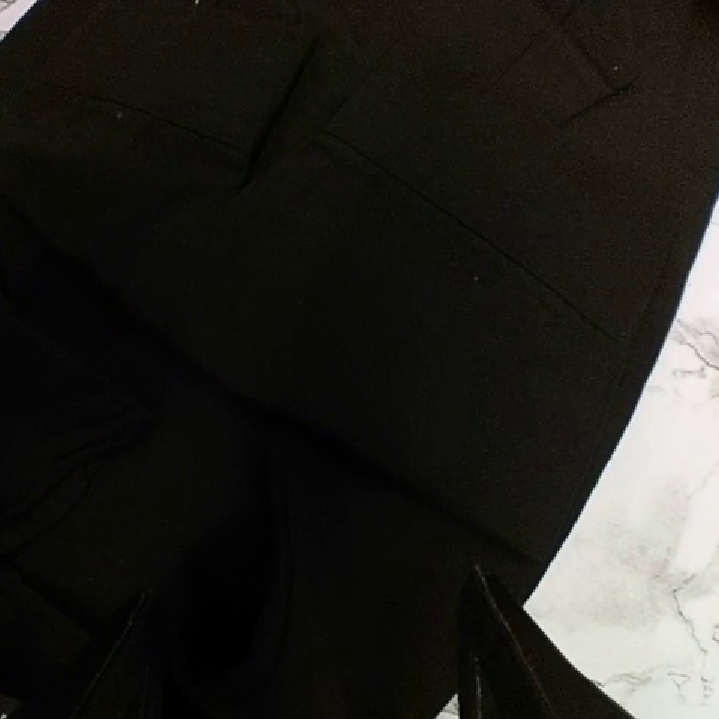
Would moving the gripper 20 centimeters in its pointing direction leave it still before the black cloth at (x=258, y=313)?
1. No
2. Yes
1
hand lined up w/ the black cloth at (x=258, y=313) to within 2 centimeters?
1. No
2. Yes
1
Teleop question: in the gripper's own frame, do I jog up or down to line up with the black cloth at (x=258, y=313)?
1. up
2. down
1
